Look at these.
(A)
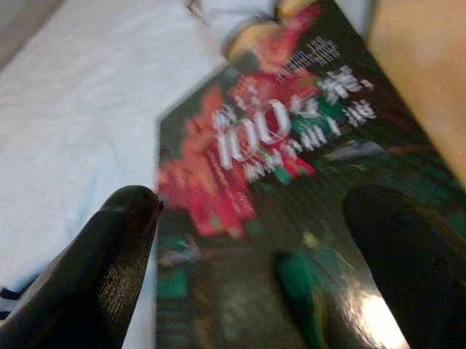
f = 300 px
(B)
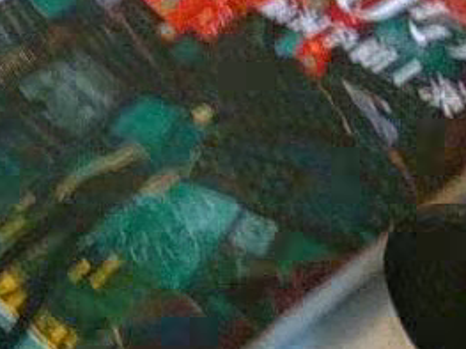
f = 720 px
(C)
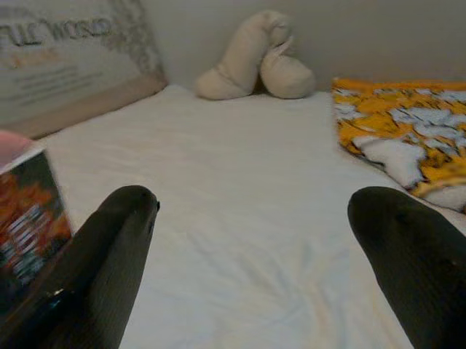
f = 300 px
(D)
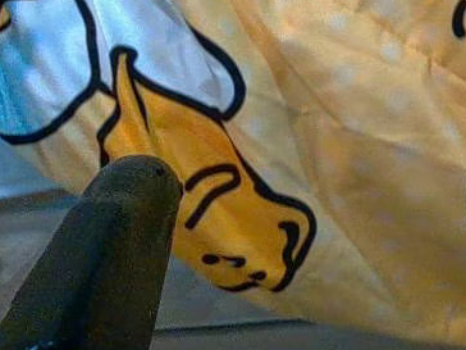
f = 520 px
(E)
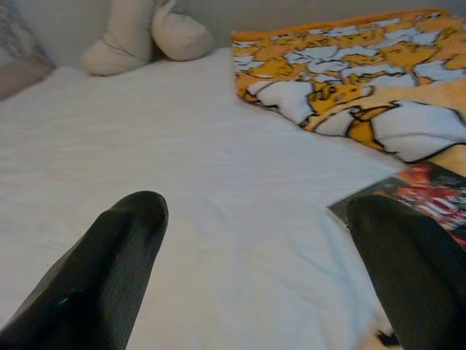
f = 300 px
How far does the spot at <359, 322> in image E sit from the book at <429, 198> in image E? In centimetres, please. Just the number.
16.2
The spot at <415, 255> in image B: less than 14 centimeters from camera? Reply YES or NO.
YES
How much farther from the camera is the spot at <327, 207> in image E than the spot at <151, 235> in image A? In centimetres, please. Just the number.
24.6
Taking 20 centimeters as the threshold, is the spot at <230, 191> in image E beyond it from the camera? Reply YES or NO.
YES
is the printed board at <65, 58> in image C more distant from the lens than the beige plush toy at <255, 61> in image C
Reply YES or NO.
NO
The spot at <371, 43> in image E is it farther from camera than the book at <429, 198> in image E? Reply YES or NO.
YES
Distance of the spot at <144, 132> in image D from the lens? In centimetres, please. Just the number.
28.8
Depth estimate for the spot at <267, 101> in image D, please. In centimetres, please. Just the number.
26.6
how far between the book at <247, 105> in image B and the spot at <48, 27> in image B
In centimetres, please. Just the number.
7.1
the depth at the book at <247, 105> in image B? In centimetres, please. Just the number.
17.5
